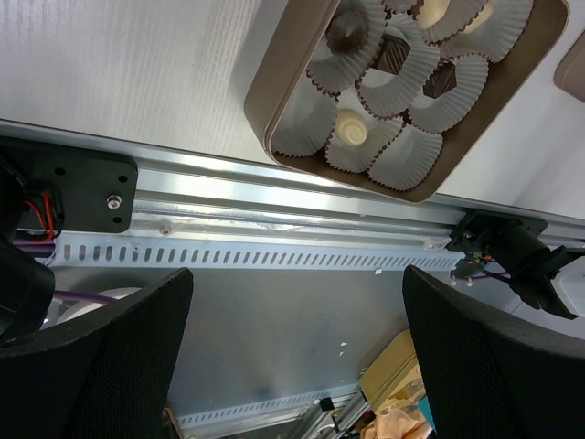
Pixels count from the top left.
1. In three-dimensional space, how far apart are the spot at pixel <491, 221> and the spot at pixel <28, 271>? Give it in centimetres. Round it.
around 53 centimetres
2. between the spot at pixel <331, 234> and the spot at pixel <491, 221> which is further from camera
the spot at pixel <491, 221>
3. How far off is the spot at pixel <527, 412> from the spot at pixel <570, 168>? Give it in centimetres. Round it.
around 58 centimetres
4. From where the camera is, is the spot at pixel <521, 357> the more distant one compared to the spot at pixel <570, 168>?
nope
